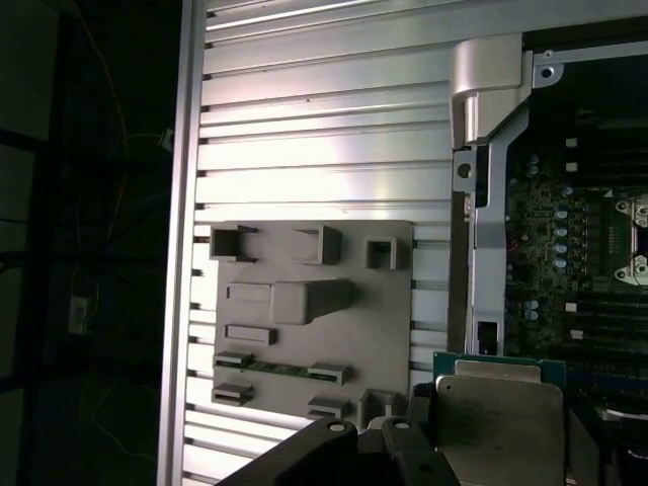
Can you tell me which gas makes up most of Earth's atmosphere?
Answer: Nitrogen
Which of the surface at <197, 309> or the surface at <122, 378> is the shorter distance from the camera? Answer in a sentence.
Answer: The closer one is the surface at <197, 309>.
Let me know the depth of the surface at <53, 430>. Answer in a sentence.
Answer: The surface at <53, 430> sits about 156.3 cm away.
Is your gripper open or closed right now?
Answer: My gripper looks closed, or nearly so, around the edge of the chip.
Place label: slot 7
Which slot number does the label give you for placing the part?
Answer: The label gives slot number 7.
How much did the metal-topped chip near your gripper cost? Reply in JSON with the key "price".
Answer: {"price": "can't tell from the photo"}
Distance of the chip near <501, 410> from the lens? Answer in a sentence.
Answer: The chip near <501, 410> sits about 15.0 cm away.
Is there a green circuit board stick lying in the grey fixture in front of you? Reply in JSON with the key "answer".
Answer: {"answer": "yes"}
